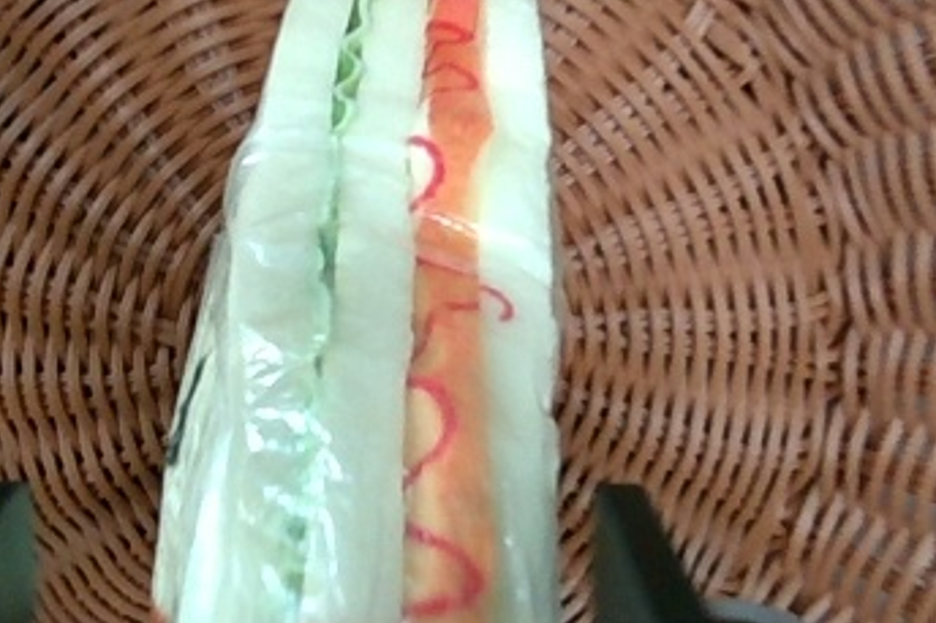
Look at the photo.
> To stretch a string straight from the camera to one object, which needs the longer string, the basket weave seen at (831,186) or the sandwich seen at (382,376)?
The basket weave
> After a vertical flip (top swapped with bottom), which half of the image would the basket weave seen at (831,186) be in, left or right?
Right
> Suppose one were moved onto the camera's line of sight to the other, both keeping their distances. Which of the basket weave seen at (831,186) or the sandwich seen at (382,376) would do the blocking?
The sandwich
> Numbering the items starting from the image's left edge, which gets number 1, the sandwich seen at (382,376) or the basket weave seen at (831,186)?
The sandwich
